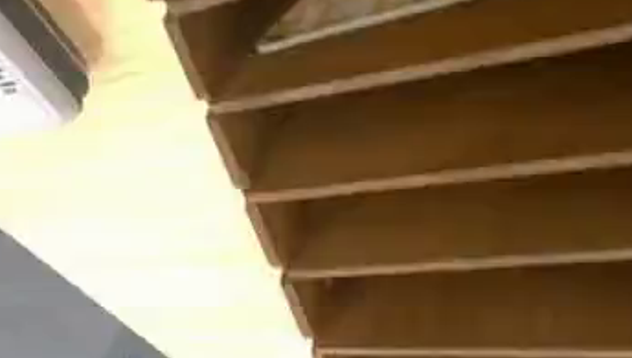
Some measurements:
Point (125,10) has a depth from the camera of 11.8 in.
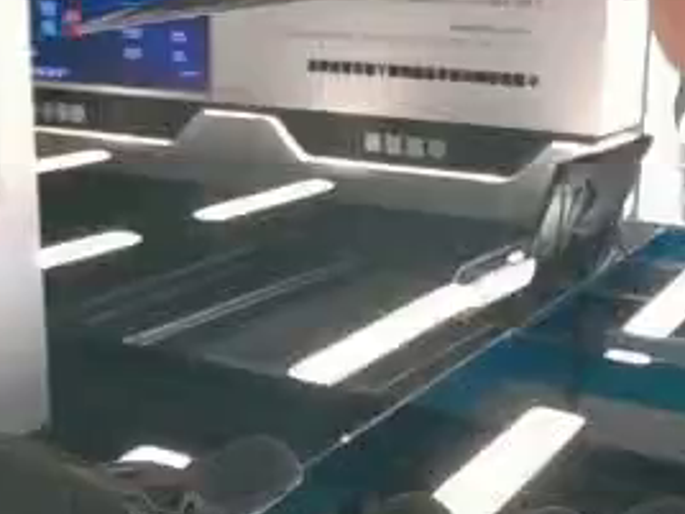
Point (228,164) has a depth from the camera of 328.2 in.
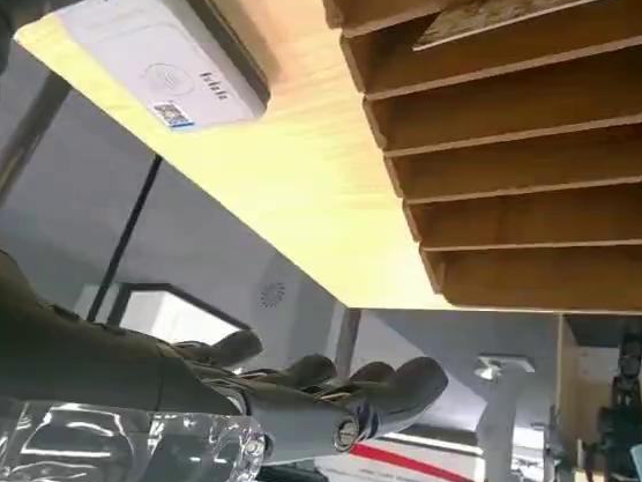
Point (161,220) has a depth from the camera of 98.7 in.
